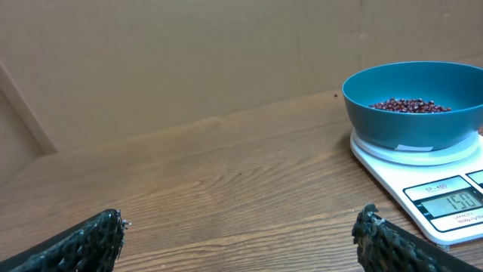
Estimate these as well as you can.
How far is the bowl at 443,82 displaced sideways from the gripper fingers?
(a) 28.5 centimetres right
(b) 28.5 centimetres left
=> (a)
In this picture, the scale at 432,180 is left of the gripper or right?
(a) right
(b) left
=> (a)
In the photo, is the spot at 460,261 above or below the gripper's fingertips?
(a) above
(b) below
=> (b)
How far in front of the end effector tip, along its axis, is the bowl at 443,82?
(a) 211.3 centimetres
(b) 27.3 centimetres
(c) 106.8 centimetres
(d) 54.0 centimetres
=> (b)
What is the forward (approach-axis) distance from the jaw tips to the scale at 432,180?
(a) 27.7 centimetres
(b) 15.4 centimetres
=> (b)
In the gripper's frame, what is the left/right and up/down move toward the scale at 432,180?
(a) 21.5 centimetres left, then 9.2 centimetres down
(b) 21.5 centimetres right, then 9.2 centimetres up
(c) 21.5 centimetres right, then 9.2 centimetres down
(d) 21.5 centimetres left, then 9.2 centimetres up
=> (c)
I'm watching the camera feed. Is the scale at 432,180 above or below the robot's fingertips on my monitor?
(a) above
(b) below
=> (a)
